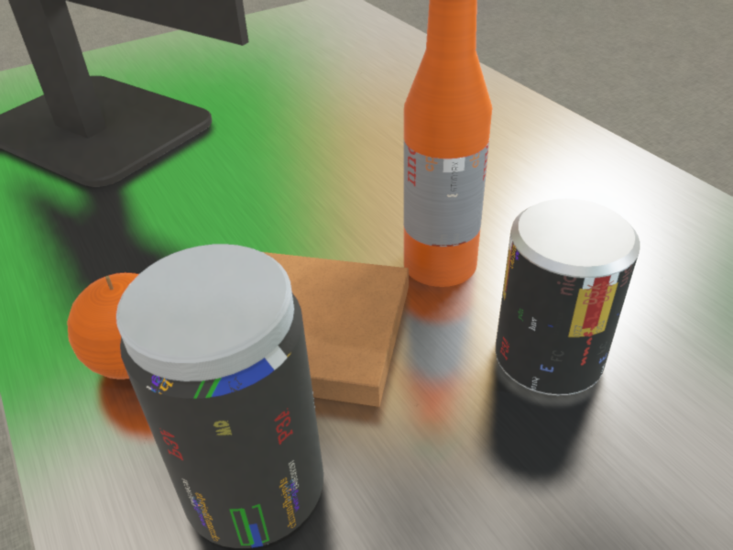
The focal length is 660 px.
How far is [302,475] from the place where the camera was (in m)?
0.344

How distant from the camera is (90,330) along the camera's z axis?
41.5 centimetres

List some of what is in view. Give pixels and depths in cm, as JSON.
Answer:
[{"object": "can", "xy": [563, 293], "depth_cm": 37.3}, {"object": "jar", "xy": [225, 390], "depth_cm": 27.4}]

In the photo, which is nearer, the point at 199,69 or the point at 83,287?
the point at 83,287

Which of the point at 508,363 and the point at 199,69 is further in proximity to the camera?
the point at 199,69

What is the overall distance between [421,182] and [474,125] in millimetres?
56

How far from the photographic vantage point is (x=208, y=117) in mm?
727

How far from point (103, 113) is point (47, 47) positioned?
10.8cm

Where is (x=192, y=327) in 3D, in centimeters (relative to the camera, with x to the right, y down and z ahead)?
(-7.2, 2.2, 27.6)

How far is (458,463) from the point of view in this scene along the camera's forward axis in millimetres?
398

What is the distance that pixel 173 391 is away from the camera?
0.274 metres

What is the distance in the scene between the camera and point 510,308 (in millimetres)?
411

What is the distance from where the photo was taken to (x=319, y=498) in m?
0.384

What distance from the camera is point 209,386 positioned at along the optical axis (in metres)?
0.274

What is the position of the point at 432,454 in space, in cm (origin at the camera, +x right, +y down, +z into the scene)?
(4.1, 10.9, 40.3)

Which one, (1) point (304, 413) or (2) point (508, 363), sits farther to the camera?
(2) point (508, 363)

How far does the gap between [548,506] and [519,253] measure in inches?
5.69

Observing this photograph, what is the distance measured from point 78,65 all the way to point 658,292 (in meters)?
0.579
